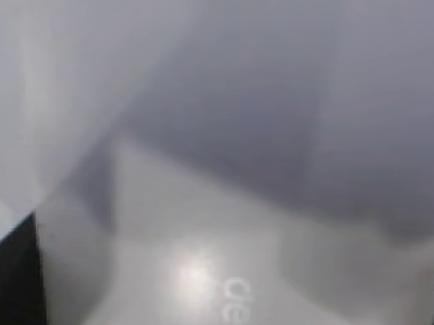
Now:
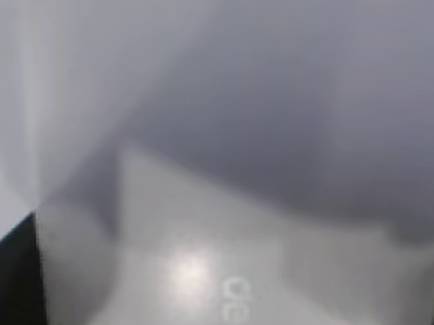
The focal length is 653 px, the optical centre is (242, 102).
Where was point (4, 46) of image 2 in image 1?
out of view
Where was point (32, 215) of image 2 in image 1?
on the gripper
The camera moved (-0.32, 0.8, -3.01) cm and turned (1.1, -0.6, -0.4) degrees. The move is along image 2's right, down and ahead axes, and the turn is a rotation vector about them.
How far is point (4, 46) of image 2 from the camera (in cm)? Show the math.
Same point in image 1: out of view, so can't triangulate
Depth ~ 16.9 cm
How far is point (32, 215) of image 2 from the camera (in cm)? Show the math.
Same point in image 1: it moves with the camera, so can't triangulate
Depth ~ 10.7 cm
